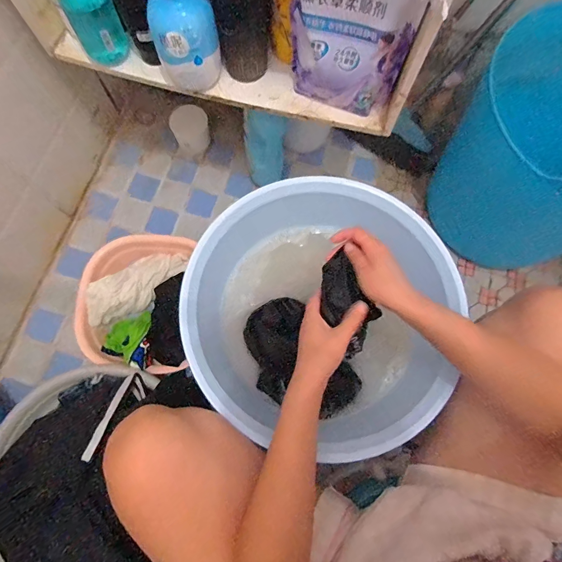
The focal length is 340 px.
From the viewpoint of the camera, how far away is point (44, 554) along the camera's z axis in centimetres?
53.9

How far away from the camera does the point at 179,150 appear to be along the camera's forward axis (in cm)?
88.6

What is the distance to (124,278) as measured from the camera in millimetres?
705

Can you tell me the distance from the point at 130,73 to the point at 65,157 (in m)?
0.301

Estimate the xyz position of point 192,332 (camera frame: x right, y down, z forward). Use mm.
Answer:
(-118, 68, 456)

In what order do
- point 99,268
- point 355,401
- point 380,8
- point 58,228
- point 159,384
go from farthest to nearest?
point 58,228 → point 99,268 → point 159,384 → point 355,401 → point 380,8

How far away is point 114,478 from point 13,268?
59.5cm

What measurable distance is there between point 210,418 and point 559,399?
0.361 m

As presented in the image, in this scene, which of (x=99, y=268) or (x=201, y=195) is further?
(x=201, y=195)

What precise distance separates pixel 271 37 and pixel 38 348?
74.0 centimetres

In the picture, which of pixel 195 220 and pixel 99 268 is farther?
pixel 195 220

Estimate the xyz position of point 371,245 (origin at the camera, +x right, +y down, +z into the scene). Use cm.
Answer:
(11.5, -4.6, 43.7)

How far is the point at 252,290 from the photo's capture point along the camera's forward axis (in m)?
0.584

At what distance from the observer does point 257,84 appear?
21.71 inches

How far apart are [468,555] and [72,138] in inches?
37.70

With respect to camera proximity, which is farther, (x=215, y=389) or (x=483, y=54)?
(x=483, y=54)

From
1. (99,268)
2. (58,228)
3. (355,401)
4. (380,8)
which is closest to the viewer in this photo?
(380,8)

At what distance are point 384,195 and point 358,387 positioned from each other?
29.9 cm

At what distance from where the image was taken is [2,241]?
680 millimetres

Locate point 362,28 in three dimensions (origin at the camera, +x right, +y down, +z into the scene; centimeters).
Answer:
(9.9, -31.0, 42.1)

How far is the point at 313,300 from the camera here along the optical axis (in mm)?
447

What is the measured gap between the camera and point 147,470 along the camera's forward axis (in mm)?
331

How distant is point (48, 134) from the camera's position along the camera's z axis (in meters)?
0.688
